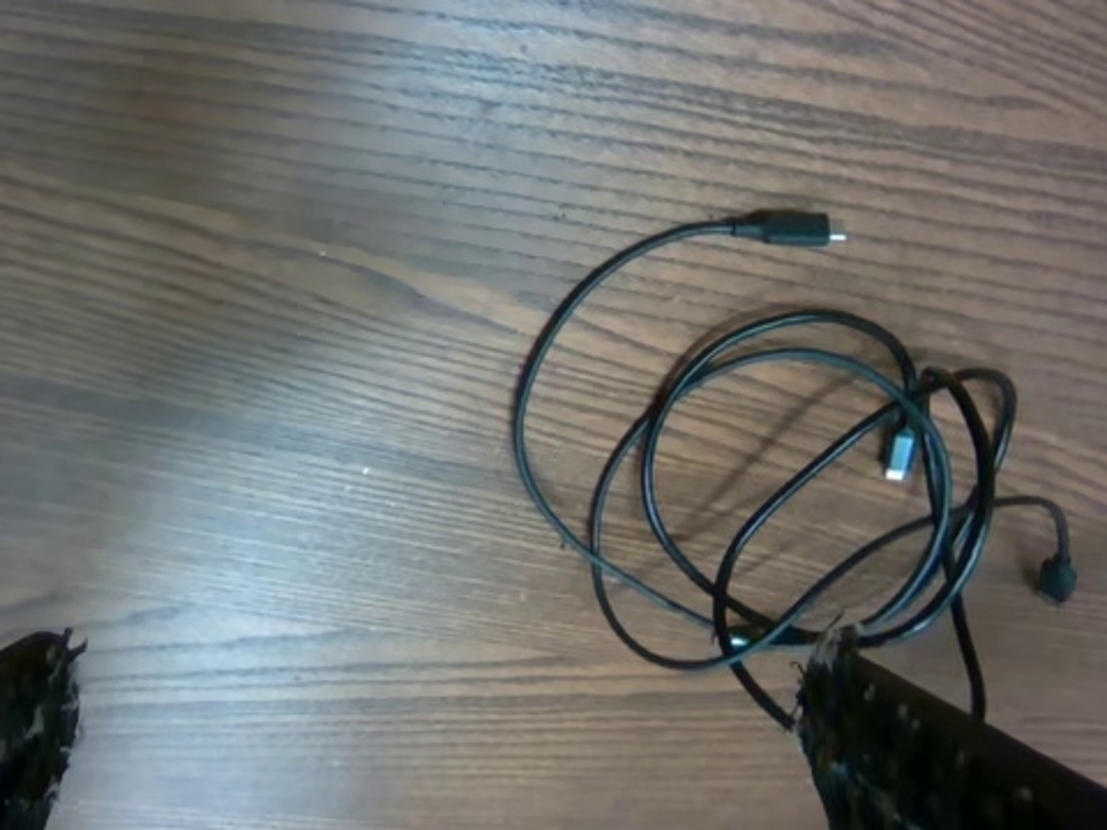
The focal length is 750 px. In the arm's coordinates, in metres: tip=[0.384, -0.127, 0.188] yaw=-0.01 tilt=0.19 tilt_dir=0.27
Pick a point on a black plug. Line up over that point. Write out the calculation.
Black plug: at (1059, 575)
Where the gripper would land: (352, 299)
Offset right in the picture ≈ 0.338 m
Offset up in the picture ≈ -0.145 m
Picture right, in the arm's axes = (cos(yaw), sin(yaw)) = (cos(-0.01), sin(-0.01)) = (1.000, -0.010)
Picture up, in the arm's axes = (-sin(yaw), cos(yaw)) = (0.010, 1.000)
Move = offset right × picture right + offset up × picture up = 0.338 × (1.000, -0.010) + (-0.145) × (0.010, 1.000) = (0.337, -0.148) m
New position = tip + move = (0.384, -0.127) + (0.337, -0.148) = (0.721, -0.275) m
Length of the move = √(0.337² + (-0.148)²) = 0.368 m
Lined up to begin with (within 0.02 m)? 0.368 ≥ 0.02, so no
